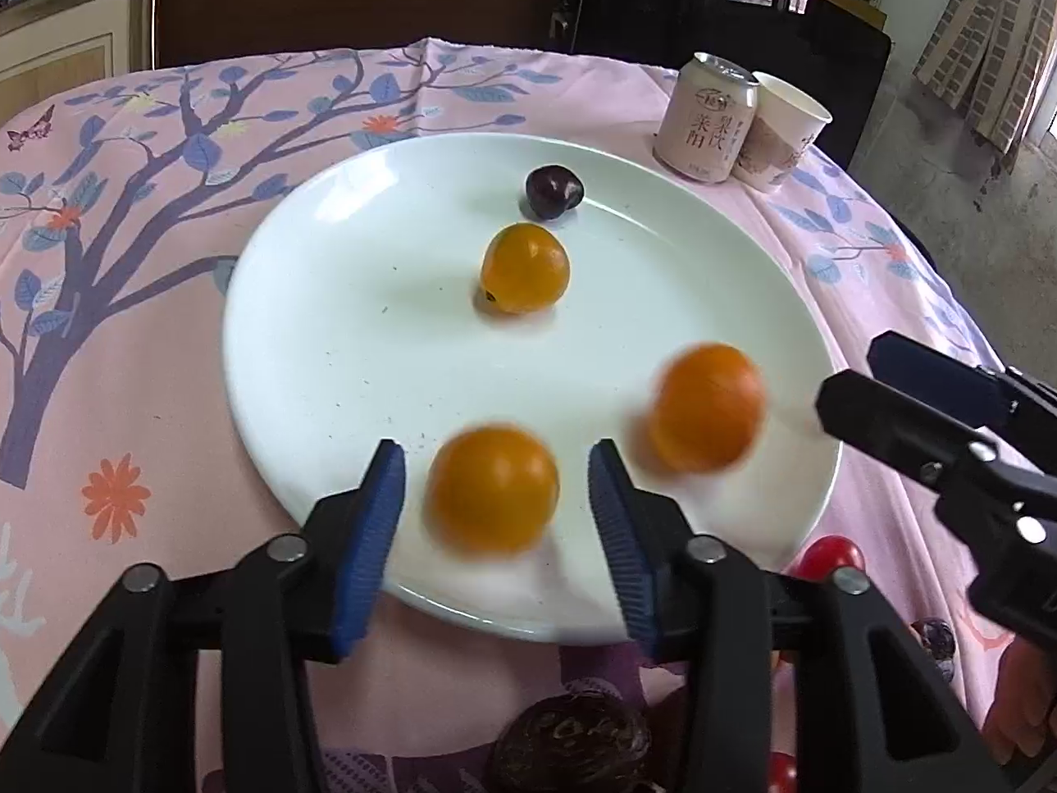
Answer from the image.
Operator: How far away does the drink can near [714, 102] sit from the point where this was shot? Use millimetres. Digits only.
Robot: 306
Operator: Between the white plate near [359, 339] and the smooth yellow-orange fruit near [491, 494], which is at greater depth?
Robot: white plate
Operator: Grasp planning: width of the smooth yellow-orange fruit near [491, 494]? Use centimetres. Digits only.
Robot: 3.8
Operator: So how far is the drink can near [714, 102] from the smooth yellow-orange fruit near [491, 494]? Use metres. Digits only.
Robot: 0.311
